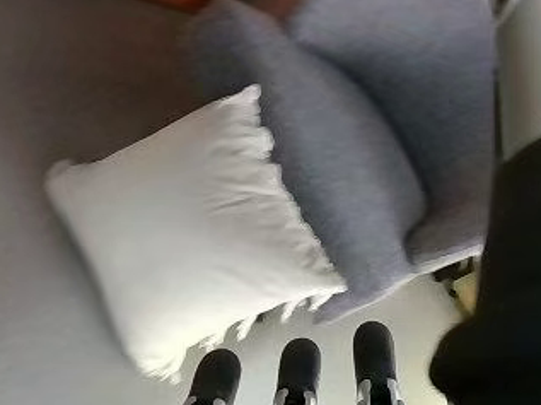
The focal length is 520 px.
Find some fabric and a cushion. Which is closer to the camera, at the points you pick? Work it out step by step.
Fabric: pixel (349, 175), depth ≈ 98.5 cm
Cushion: pixel (190, 231), depth ≈ 81.6 cm
Compare the depths: 81.6 < 98.5
Closer: cushion
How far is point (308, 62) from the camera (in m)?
1.11
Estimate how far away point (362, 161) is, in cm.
106.0
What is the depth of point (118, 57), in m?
1.28
